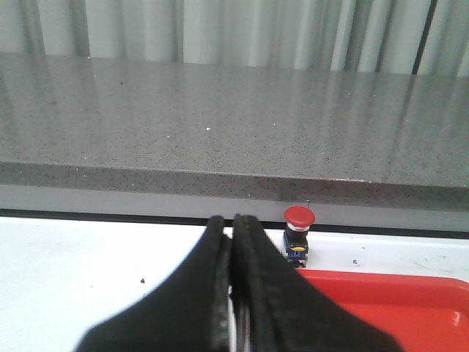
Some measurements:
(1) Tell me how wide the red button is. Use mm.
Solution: 38 mm
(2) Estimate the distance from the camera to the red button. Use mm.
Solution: 461 mm
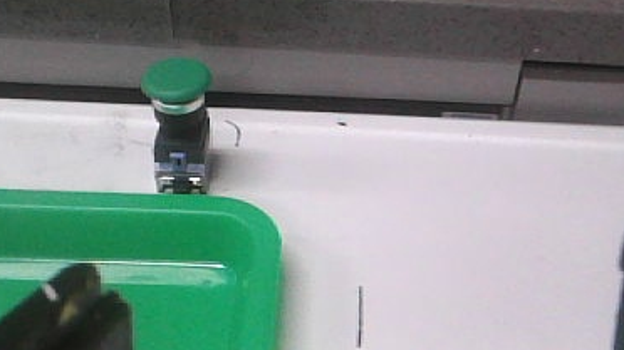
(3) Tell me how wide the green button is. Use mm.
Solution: 37 mm
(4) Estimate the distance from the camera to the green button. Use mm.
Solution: 455 mm
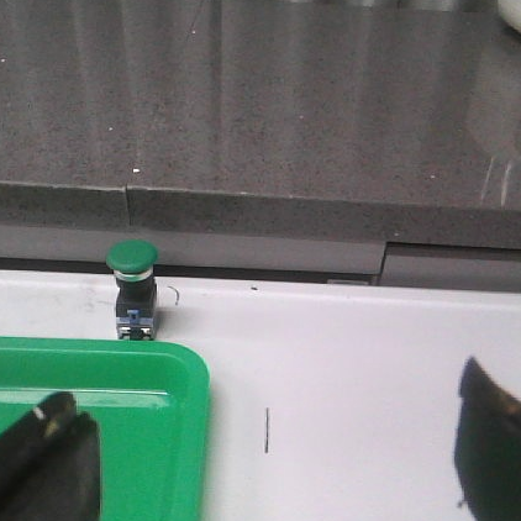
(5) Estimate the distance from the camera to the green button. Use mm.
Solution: 456 mm
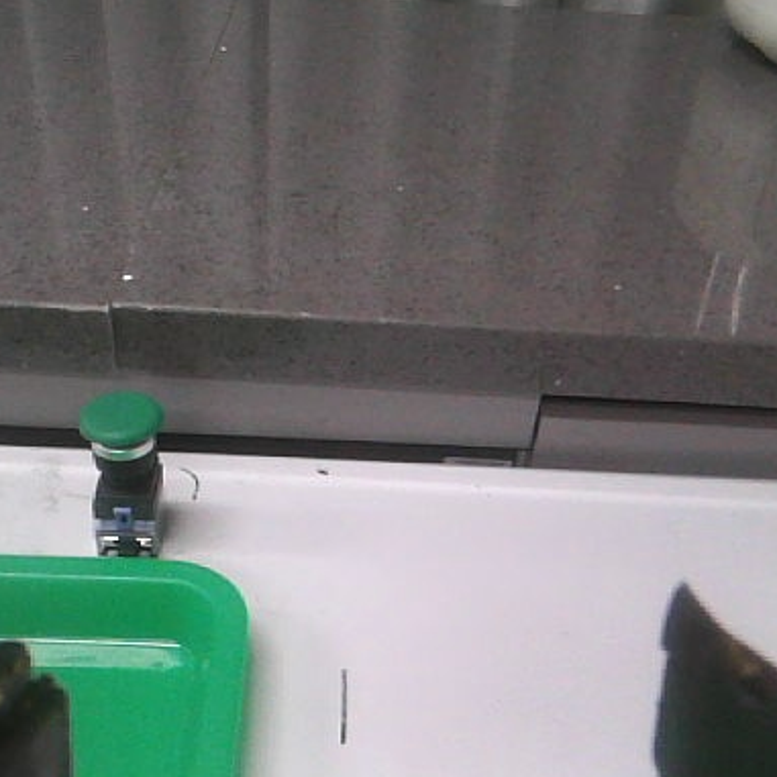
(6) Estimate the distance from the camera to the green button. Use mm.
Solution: 457 mm
